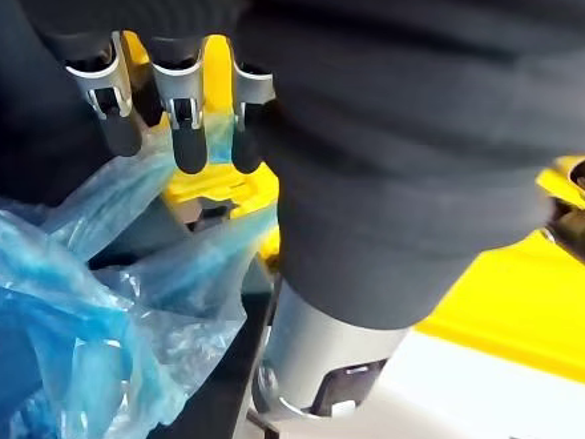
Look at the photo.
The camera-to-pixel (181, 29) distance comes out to 75 mm.
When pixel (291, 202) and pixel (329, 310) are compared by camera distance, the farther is pixel (329, 310).
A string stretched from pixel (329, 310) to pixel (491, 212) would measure 46 mm.
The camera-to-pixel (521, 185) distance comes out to 69 mm.
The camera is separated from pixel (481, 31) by 54 mm.
